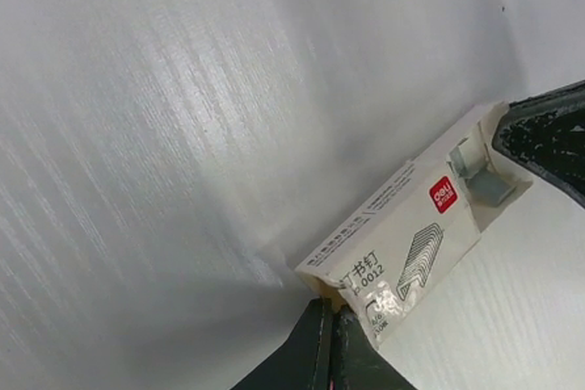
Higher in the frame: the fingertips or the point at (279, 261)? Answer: the point at (279, 261)
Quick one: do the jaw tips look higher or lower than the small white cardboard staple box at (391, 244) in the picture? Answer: lower
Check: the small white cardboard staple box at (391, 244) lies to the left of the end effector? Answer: no
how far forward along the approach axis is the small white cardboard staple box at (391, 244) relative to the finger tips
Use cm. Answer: 0.9cm
